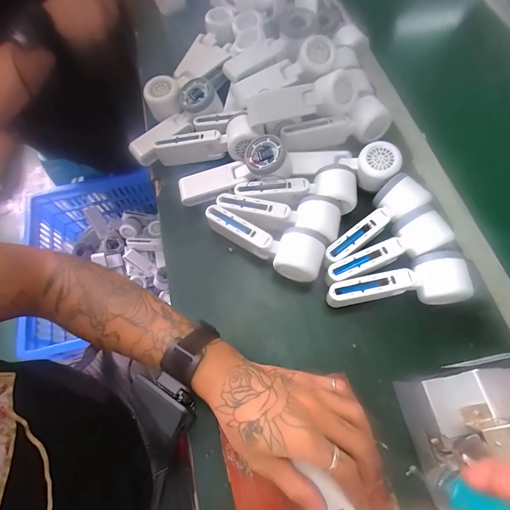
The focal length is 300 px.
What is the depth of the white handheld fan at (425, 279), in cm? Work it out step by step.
Opposite edges: (327, 292), (471, 278)
Physical size ≈ 17.7 cm
Apparent size = sqrt((471 - 327)^2 + (292 - 278)^2) = 145 px
Depth = focal length * physical size / apparent size = 300 * 17.7 / 145 = 36.6 cm
